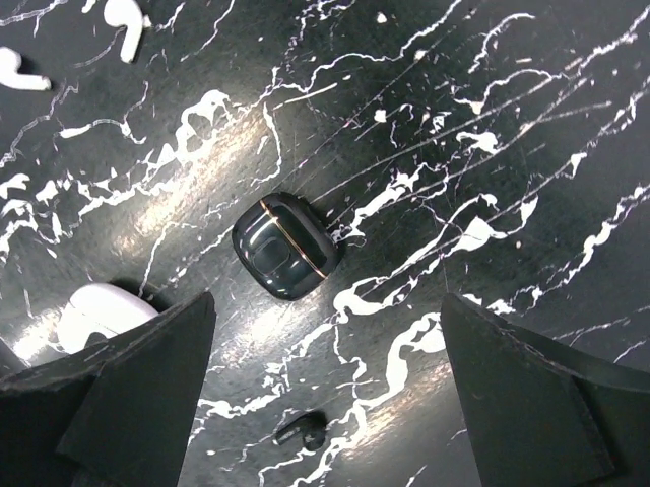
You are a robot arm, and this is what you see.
For an observer opposite the camera and looking at it, does the small black earbud @ x=303, y=433 appear to the left of the earbuds @ x=15, y=71?
Yes

Seen from the camera, is the motion left or right when the hand shifts sideways from where the small black earbud @ x=303, y=433 is to where the earbuds @ x=15, y=71 is?
Left

